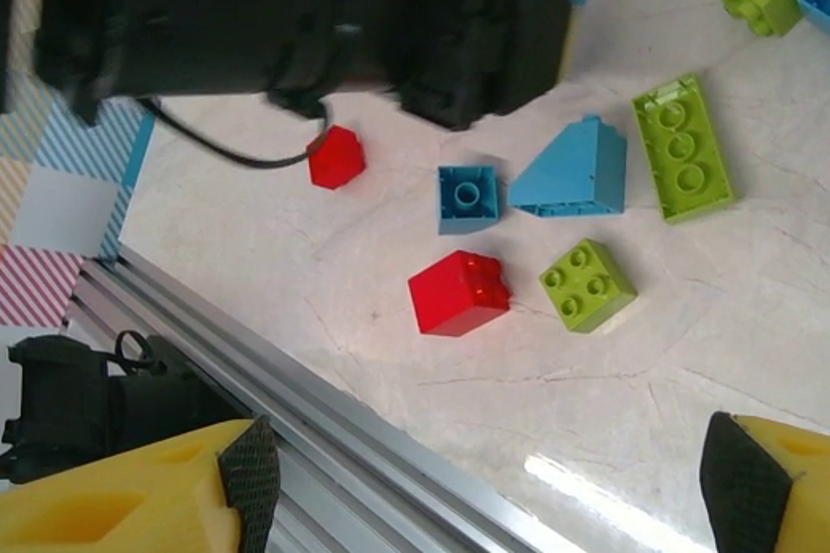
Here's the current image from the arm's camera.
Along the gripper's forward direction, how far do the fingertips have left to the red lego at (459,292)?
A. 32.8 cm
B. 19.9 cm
B

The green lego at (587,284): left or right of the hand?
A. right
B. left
A

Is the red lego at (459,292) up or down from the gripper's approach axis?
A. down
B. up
A

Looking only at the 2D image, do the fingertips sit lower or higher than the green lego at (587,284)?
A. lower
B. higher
A

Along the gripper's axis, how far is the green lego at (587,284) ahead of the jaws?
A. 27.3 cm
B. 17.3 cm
B

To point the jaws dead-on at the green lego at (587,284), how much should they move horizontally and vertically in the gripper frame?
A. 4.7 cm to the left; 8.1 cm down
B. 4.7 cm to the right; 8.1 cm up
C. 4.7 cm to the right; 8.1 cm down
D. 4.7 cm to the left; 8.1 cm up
C

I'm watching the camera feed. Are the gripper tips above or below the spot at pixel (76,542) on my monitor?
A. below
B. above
B

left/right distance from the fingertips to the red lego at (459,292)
1.2 cm to the left

